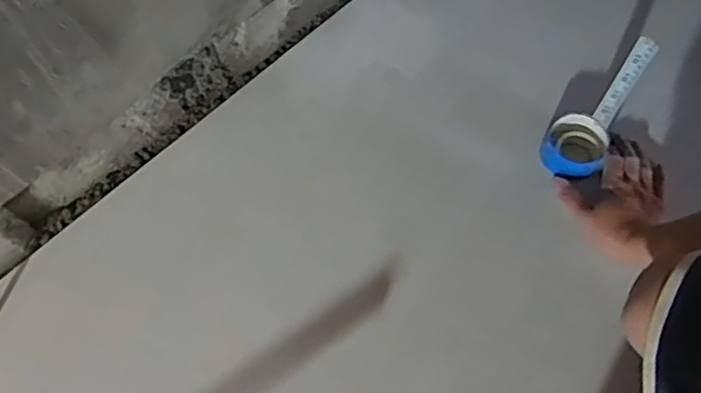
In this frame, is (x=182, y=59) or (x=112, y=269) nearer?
(x=182, y=59)

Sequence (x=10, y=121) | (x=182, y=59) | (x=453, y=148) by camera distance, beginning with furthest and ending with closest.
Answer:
(x=453, y=148) → (x=182, y=59) → (x=10, y=121)

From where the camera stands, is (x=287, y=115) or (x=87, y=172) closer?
(x=87, y=172)

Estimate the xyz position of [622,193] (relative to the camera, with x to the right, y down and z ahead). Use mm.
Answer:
(329, -4, 742)

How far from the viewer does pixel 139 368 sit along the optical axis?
0.81 meters

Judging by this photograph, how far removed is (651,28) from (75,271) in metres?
0.98

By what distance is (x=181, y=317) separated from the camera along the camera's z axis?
0.84 metres

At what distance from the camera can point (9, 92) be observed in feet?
1.91

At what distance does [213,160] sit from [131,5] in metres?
0.29

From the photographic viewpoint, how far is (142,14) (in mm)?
644

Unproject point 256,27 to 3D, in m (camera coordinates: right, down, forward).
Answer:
(-0.126, -0.226, 0.820)

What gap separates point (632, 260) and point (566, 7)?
519mm

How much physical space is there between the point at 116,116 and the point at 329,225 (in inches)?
12.70

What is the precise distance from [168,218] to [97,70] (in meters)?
0.27

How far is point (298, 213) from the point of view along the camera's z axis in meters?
0.89

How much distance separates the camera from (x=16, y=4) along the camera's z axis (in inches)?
20.64

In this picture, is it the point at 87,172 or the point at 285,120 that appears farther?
the point at 285,120

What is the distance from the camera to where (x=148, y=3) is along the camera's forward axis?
2.097 feet

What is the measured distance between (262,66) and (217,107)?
8.8 centimetres

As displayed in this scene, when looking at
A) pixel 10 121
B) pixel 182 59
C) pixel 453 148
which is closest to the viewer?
pixel 10 121

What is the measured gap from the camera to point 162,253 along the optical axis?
85.4cm

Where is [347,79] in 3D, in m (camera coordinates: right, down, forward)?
(-0.004, -0.161, 0.841)

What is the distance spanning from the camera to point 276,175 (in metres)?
0.88
